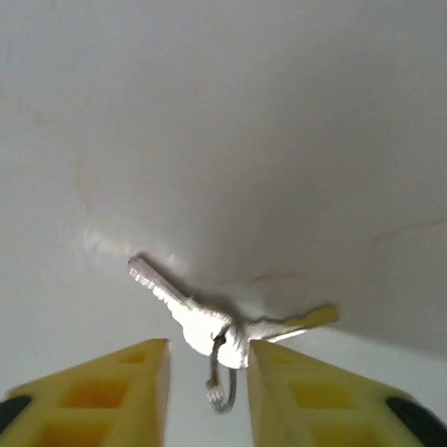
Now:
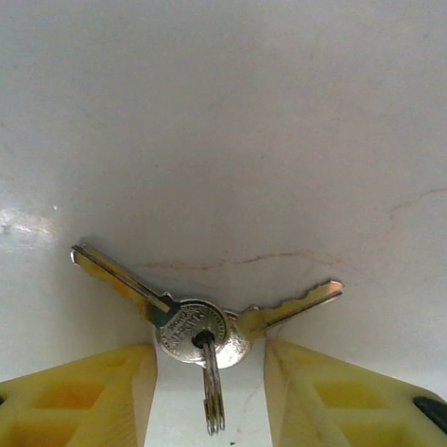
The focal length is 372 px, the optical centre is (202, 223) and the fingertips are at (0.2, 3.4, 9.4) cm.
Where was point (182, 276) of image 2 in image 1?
[207, 287]
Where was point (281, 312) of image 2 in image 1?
[285, 327]
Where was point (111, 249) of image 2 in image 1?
[159, 265]
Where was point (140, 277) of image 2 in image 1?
[176, 286]
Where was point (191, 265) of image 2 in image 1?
[217, 278]
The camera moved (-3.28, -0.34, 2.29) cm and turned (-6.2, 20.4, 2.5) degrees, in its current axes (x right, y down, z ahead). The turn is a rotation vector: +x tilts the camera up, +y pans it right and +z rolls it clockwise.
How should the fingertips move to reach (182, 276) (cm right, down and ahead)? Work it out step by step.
In image 1: (207, 287)
Lens distortion: small
With the camera's turn undone = (207, 287) rotated by (6.2, -20.4, -2.5) degrees = (72, 251)
Shift in x = 72 - 182 = -110 px
Pixels from centre = 72 - 202 = -130 px
Depth = (focal length · move right - pixels from centre · move ahead) / shift = (372 · (-3.28) - (-130) · 2.29) / (-110) = (-1220.16 - (-297.7)) / (-110) = -922.46 / (-110) = 8.4 cm
Right of the camera = (x - centre x) · depth / focal length = (182 - 202) · 8.4 / 372 = -0.5 cm
Down from the camera = (y - centre y) · depth / focal length = (276 - 223) · 8.4 / 372 = 1.2 cm
From the fingertips = (right, down, depth) - fingertips = (-0.5, 1.2, 8.4) - (0.2, 3.4, 9.4) = (-0.7, -2.2, -1.0) cm
Would the fingertips close on that exact spot? no
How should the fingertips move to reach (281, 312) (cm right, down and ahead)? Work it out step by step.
In image 1: (285, 327)
Lens distortion: small
With the camera's turn undone = (285, 327) rotated by (6.2, -20.4, -2.5) degrees = (154, 282)
Shift in x = 154 - 281 = -127 px
Pixels from centre = 154 - 202 = -48 px
Depth = (focal length · move right - pixels from centre · move ahead) / shift = (372 · (-3.28) - (-48) · 2.29) / (-127) = (-1220.16 - (-109.92)) / (-127) = -1110.24 / (-127) = 8.7 cm
Right of the camera = (x - centre x) · depth / focal length = (281 - 202) · 8.7 / 372 = 1.8 cm
Down from the camera = (y - centre y) · depth / focal length = (312 - 223) · 8.7 / 372 = 2.1 cm
From the fingertips = (right, down, depth) - fingertips = (1.8, 2.1, 8.7) - (0.2, 3.4, 9.4) = (1.6, -1.3, -0.7) cm
Would the fingertips close on that exact spot? maybe
